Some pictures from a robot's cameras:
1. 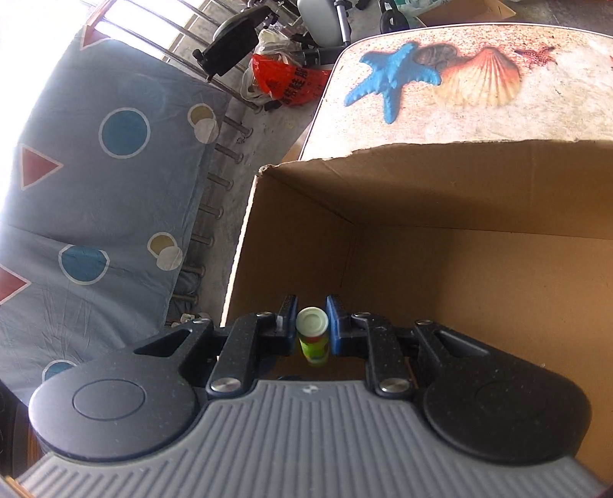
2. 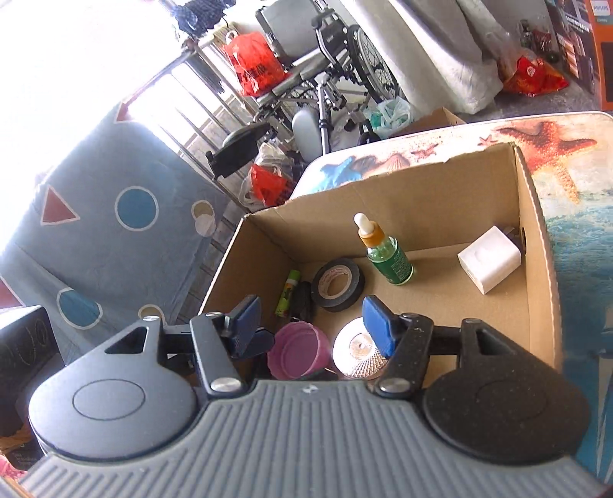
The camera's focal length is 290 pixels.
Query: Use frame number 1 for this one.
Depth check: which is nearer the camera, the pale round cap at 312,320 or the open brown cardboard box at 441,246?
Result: The pale round cap.
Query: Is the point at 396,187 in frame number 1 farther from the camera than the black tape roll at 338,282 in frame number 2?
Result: No.
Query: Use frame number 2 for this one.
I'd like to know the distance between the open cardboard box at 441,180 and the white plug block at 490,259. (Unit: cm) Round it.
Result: 9 cm.
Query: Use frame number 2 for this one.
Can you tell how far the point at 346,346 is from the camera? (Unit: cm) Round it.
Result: 24 cm.
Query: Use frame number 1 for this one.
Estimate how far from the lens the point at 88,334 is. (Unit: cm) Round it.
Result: 88 cm.
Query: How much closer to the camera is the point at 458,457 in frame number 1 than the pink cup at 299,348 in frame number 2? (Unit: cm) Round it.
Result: 28 cm.
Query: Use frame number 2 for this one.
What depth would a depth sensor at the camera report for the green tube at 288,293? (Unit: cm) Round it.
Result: 37 cm.
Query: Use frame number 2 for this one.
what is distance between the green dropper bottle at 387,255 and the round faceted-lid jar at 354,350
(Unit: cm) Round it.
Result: 9 cm.
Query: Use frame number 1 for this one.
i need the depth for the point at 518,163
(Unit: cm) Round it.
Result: 9 cm.
